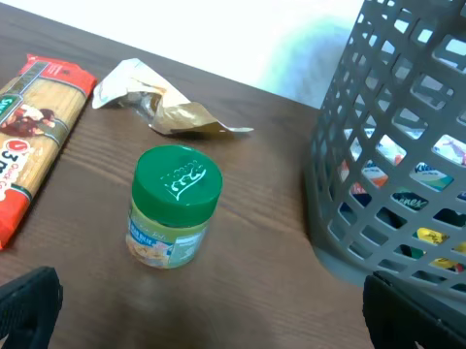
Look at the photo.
Someone who gets it wrong says the beige wrapper is on which side of the gripper in the camera view, left or right? Answer: right
In a depth visualization where nearer surfaces are drawn brighter, which would appear darker, the green-lidded jar or the beige wrapper? Answer: the beige wrapper
If the camera faces along -z, as in OpenGL, which would have the smaller z coordinate, the beige wrapper or the green-lidded jar? Answer: the beige wrapper
